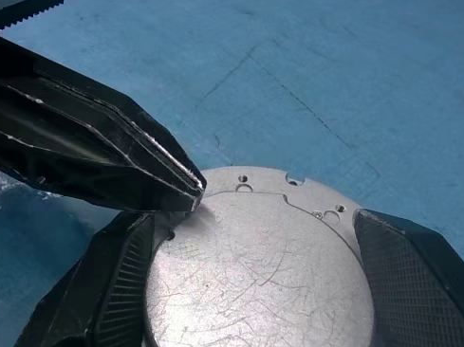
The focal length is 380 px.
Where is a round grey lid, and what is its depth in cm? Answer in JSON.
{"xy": [260, 309], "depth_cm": 8.5}
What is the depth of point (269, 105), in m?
0.20
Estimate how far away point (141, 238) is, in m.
0.09
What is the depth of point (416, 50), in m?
0.24
